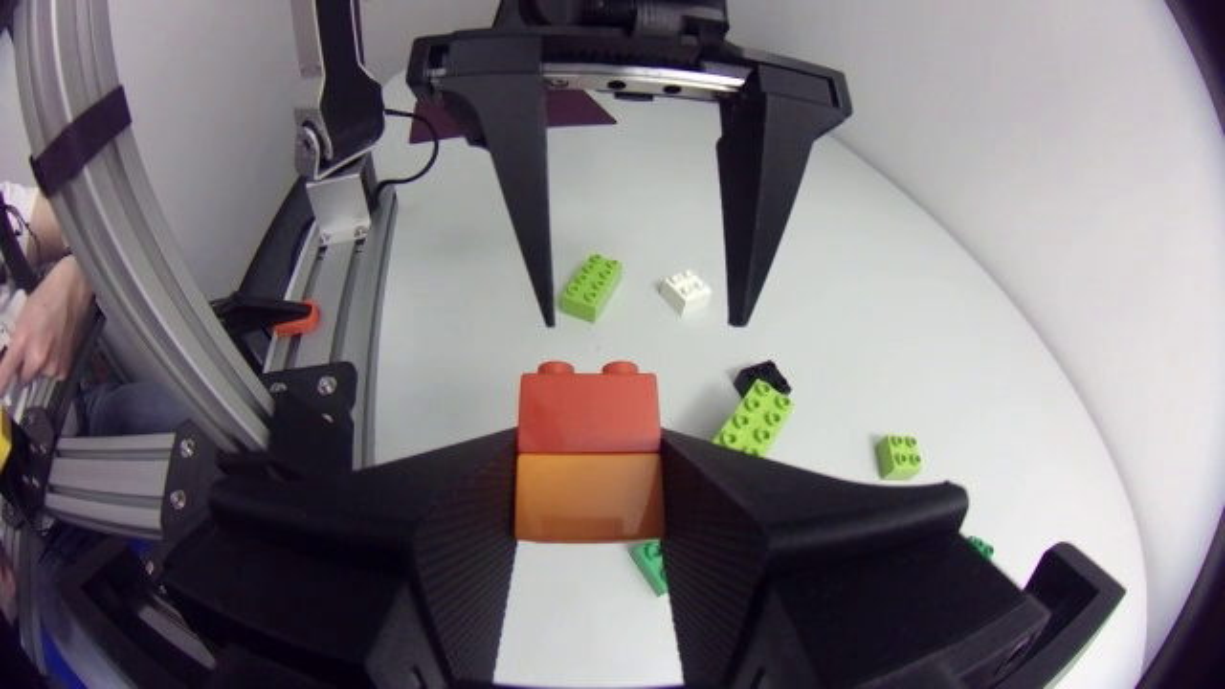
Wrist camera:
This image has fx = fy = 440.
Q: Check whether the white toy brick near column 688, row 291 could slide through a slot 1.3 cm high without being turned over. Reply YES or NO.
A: NO
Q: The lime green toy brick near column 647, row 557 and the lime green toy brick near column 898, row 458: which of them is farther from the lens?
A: The lime green toy brick near column 898, row 458, it's more distant.
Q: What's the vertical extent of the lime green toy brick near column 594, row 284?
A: I'd say 2.4 cm.
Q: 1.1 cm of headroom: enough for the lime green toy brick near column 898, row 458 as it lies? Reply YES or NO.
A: NO
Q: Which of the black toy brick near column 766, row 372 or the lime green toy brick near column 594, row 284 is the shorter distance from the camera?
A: I'd say the black toy brick.
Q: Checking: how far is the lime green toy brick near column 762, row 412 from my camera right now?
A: It's roughly 25.2 cm from the lens.
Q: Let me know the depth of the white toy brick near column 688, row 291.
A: Approximately 36.4 cm.
